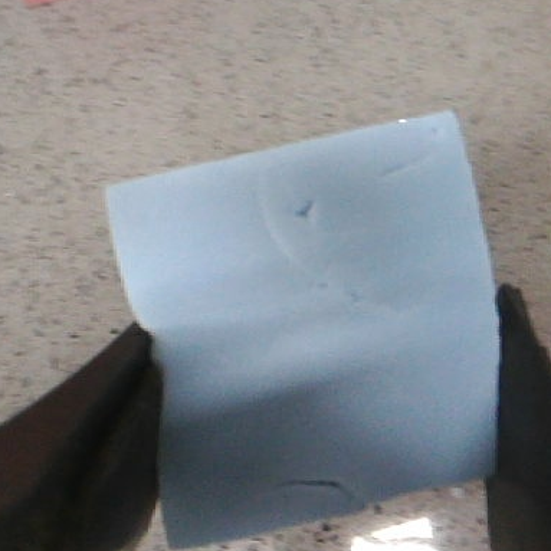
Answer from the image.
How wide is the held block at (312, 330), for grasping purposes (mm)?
53 millimetres
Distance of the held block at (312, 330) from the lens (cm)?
10.7 centimetres
